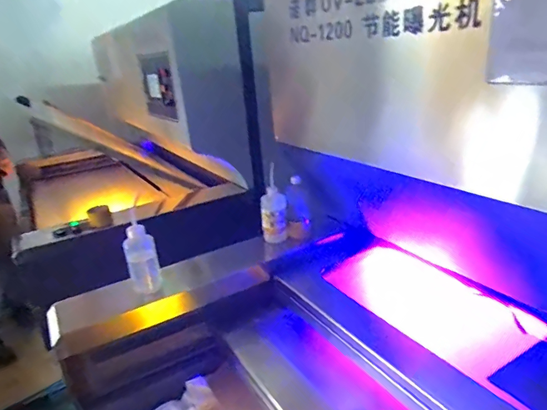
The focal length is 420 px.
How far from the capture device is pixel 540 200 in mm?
2251

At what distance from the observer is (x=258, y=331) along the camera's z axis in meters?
1.10

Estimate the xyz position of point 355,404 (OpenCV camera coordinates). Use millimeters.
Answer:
(213, 520, 1097)

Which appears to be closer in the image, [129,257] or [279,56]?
[129,257]

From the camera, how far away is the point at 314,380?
3.660ft

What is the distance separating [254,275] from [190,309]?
18.7 centimetres

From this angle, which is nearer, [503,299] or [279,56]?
[503,299]

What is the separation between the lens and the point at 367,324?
1194mm

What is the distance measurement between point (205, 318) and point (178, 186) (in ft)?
2.53

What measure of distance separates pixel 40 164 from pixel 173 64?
128.4 centimetres

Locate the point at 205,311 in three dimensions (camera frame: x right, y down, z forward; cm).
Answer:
(-17.6, 27.7, 109.0)

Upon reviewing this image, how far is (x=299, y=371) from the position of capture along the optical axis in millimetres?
1122

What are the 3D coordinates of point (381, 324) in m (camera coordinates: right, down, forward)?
(0.302, 0.335, 1.178)

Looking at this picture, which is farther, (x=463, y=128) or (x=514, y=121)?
(x=463, y=128)

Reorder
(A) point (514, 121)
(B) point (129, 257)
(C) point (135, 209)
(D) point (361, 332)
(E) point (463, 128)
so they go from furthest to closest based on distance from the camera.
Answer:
(E) point (463, 128) → (A) point (514, 121) → (C) point (135, 209) → (D) point (361, 332) → (B) point (129, 257)

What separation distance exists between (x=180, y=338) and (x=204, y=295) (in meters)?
0.14

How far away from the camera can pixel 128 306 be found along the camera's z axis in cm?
105.7

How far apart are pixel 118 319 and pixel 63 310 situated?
0.14 metres

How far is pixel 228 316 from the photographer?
111.7 cm

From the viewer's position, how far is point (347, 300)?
3.982 ft

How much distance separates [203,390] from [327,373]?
327 millimetres

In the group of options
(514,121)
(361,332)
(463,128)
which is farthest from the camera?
(463,128)

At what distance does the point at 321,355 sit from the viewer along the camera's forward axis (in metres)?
1.11
